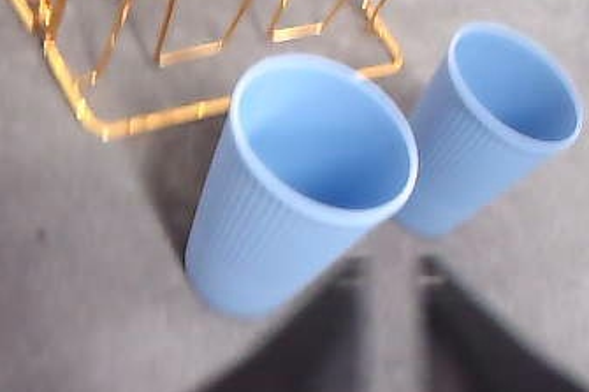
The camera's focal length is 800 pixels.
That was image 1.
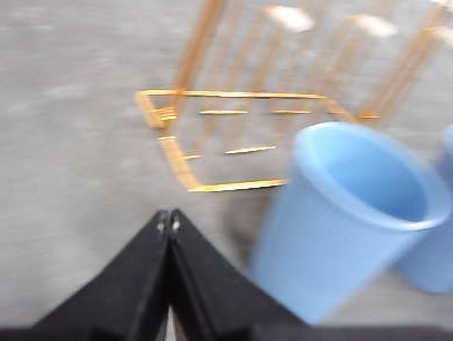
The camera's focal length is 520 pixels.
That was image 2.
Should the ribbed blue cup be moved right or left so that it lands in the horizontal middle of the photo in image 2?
Left.
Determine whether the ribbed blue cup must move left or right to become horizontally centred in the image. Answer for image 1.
Left.
